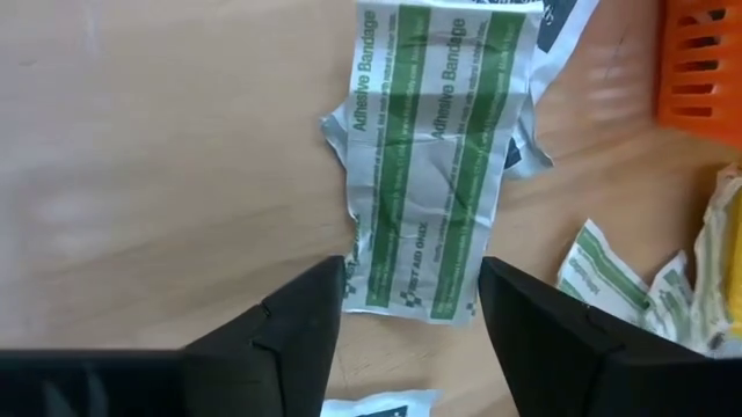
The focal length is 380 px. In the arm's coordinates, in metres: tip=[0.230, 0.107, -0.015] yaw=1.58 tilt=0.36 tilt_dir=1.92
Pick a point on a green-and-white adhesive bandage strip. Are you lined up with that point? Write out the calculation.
Green-and-white adhesive bandage strip: at (441, 162)
Spot straight below the gripper: (408, 277)
Gap right in the picture ≈ -0.002 m
Gap up in the picture ≈ 0.035 m
Picture right, in the arm's axes = (cos(yaw), sin(yaw)) = (cos(1.58), sin(1.58)) = (-0.009, 1.000)
Picture up, in the arm's axes = (-sin(yaw), cos(yaw)) = (-1.000, -0.009)
Move = gap right · picture right + gap up · picture up = -0.002 · (-0.009, 1.000) + 0.035 · (-1.000, -0.009) = (-0.035, -0.002) m
Target = tip + move = (0.230, 0.107) + (-0.035, -0.002) = (0.195, 0.105) m
Length of the move = √((-0.035)² + (-0.002)²) = 0.035 m
Lined up (within 0.02 m)? 0.035 ≥ 0.02, so no
